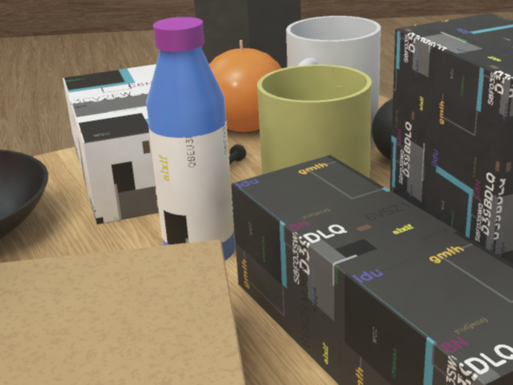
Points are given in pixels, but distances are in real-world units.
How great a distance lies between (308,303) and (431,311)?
9.0cm

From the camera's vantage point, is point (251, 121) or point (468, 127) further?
point (251, 121)

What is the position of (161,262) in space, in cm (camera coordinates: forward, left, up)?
(42.2, 5.2, -3.8)

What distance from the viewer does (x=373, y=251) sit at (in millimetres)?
386

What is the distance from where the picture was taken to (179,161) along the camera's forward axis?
481 millimetres

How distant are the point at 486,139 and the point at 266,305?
0.17 metres

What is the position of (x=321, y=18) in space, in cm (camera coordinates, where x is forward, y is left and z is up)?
(68.3, -5.7, 15.4)

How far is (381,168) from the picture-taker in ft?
2.10

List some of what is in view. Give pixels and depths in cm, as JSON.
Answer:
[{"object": "bottle", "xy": [189, 139], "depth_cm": 47.4}]

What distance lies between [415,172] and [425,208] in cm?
2.1

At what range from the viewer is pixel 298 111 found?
519mm

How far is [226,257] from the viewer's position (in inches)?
20.64

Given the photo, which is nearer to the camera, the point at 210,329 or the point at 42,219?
the point at 210,329

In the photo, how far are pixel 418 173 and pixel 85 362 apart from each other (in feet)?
0.69

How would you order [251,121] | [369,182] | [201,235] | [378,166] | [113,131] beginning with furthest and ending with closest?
1. [251,121]
2. [378,166]
3. [113,131]
4. [201,235]
5. [369,182]

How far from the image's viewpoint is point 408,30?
0.42 meters

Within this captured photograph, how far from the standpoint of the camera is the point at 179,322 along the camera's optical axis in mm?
372

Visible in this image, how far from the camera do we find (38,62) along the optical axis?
11.442 ft
